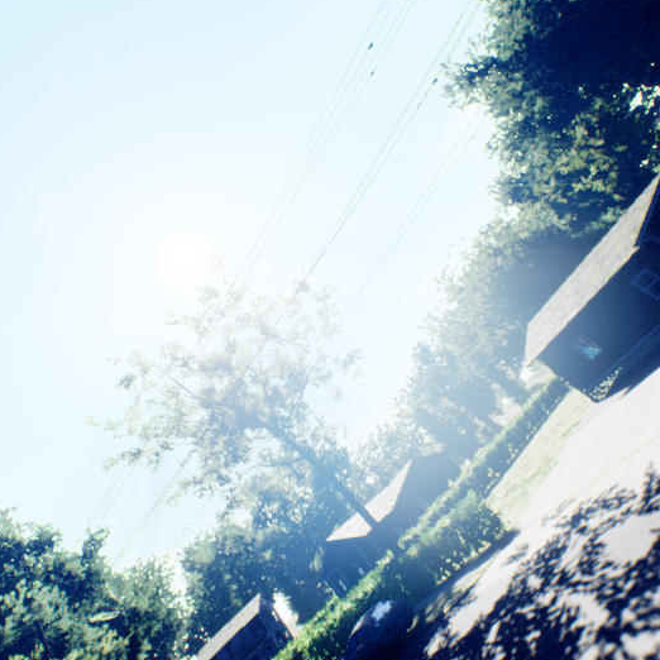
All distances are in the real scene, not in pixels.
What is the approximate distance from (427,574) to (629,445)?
38.7ft

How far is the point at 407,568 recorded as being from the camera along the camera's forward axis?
2125 centimetres

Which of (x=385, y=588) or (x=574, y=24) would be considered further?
(x=574, y=24)

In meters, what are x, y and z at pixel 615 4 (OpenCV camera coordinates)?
(23.29, -26.56, 32.27)

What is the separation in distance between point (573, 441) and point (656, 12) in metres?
35.1

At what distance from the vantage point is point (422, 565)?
20156mm

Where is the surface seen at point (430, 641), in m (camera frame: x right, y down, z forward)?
(3.49, 10.76, 14.06)

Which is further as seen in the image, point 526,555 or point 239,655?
point 239,655

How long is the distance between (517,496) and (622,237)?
54.3ft

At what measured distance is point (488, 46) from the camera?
1674 inches

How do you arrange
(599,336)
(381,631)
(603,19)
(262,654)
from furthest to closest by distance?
(262,654)
(603,19)
(599,336)
(381,631)

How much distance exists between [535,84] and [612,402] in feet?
110

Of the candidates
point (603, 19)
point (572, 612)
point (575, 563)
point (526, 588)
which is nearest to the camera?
point (572, 612)

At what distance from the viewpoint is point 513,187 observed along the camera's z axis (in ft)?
229

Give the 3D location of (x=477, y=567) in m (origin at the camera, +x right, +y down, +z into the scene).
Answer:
(6.06, 9.71, 16.61)

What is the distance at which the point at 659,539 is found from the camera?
25.0ft

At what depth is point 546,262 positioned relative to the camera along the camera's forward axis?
49514 millimetres

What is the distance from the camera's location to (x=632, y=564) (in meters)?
7.67

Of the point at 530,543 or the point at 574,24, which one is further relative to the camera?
the point at 574,24

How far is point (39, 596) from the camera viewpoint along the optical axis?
97.3 ft

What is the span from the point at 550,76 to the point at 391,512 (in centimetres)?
4548

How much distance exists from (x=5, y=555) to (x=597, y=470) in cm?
4535

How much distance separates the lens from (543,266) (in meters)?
49.7
